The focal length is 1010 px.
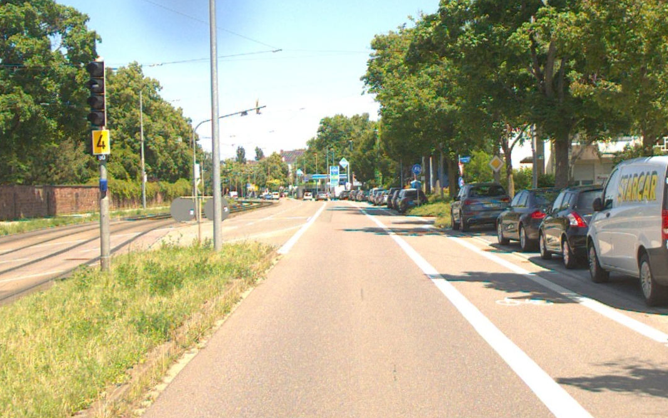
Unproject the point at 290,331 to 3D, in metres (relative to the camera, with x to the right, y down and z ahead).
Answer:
(-0.45, 1.23, 10.74)

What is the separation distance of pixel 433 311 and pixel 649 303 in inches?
119

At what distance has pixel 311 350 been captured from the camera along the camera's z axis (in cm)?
944

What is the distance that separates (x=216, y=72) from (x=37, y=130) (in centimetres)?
4350

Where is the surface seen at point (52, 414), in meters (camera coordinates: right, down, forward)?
(-1.65, 1.15, 6.03)

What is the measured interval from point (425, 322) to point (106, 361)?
4.65 metres

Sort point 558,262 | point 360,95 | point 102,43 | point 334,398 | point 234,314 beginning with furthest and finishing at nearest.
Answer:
point 360,95 > point 102,43 > point 558,262 > point 234,314 > point 334,398

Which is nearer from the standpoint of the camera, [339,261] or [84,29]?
[339,261]

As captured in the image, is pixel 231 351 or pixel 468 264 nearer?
pixel 231 351

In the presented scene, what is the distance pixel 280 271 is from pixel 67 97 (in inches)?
1955

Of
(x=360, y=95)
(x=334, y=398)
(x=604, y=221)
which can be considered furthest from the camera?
(x=360, y=95)

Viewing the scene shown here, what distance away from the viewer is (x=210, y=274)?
15.0m

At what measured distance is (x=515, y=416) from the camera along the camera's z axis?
6727 millimetres

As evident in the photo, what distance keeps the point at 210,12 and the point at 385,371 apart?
526 inches

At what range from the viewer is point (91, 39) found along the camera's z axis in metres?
62.5

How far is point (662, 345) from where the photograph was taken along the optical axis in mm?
9700

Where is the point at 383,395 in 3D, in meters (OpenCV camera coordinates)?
(0.36, 1.31, 7.46)

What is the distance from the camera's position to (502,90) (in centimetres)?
3562

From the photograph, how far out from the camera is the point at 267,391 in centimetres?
759

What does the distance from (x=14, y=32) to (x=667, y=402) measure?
57921mm

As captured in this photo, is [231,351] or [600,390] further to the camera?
[231,351]

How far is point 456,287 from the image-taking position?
50.9ft

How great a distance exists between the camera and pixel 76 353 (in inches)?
321
